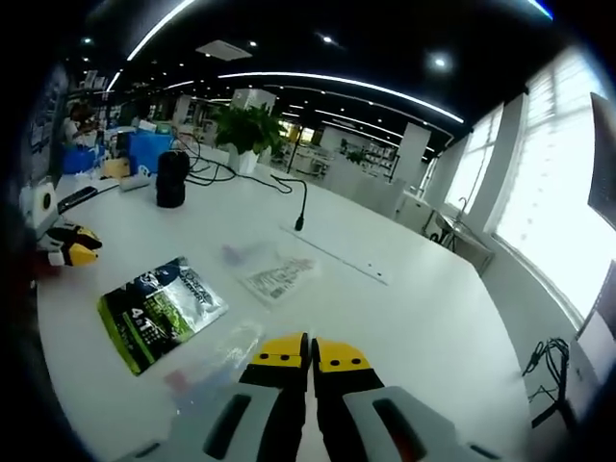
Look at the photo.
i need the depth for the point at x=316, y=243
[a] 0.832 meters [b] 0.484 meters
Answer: b
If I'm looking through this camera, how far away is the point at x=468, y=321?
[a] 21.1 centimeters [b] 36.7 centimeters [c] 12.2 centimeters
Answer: b
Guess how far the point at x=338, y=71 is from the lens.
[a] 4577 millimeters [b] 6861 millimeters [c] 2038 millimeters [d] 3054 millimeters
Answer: d
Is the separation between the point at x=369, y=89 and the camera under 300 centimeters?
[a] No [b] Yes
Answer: a
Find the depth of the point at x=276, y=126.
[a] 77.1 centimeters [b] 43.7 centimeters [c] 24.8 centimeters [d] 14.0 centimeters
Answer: a
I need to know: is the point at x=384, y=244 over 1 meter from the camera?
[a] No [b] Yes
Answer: a
